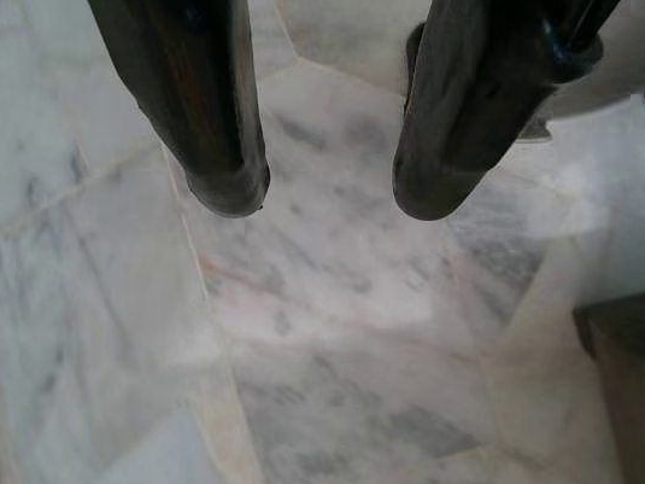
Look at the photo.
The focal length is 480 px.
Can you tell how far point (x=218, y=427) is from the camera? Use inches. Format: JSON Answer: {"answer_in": 25.3}
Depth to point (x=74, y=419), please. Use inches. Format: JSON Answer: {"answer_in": 26.0}
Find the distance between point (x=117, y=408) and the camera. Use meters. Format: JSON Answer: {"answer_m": 0.655}
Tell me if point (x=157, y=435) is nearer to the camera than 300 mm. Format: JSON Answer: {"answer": false}
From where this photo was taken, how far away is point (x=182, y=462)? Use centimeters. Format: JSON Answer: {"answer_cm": 64.5}
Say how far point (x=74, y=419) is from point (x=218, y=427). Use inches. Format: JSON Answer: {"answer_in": 8.0}
